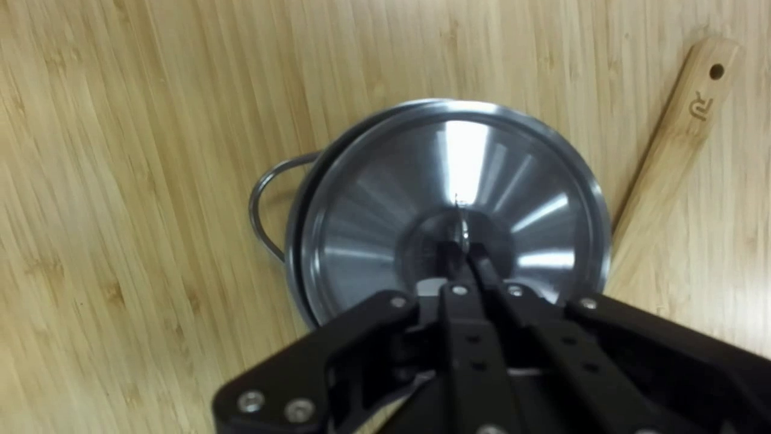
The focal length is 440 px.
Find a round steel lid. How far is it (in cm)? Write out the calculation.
Location: (461, 161)
Endpoints: (305, 218), (600, 192)
Span in the image = √((600 − 305)² + (218 − 192)²) = 296 px
Physical span ≈ 11.2 cm
Distance from the camera = focal length × physical span / span in the image = 440 × 11.2 / 296 = 16.6 cm
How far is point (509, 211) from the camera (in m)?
0.17
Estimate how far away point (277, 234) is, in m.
0.23
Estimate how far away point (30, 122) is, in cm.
21.1
